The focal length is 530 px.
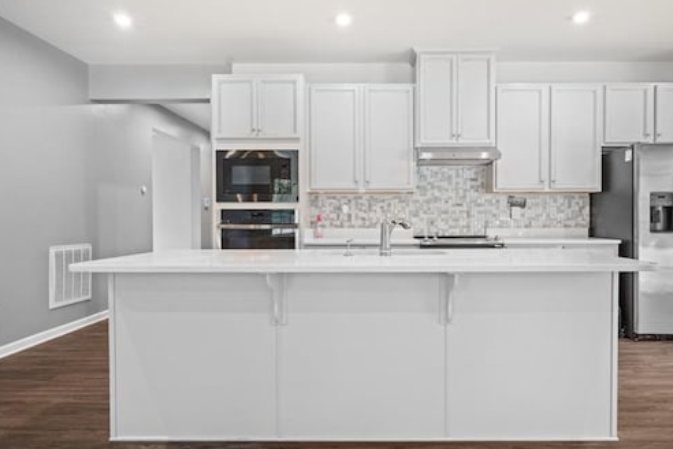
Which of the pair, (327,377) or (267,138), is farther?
(267,138)

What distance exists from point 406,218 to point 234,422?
3.30 metres

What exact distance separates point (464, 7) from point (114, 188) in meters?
4.23

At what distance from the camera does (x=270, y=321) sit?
251 cm

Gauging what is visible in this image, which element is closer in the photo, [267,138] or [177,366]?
[177,366]

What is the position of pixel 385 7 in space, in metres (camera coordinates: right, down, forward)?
(0.36, -1.61, 3.97)

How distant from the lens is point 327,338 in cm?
250

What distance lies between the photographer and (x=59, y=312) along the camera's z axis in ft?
16.7

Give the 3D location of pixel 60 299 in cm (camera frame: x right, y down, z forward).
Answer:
(-253, 69, 506)

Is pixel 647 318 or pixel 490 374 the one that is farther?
pixel 647 318

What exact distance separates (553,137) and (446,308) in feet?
10.8

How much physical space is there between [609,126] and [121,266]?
4588 mm

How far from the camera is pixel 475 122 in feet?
16.1

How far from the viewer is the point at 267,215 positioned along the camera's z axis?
4.87 metres

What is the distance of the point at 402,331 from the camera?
2471 mm

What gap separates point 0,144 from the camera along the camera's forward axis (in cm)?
426

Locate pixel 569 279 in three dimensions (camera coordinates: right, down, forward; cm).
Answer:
(108, 26, 241)

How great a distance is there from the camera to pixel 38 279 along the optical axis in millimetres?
4750

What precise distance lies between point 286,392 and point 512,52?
3.99 meters

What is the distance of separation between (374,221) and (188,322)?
3.13 m

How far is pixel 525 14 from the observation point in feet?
13.4
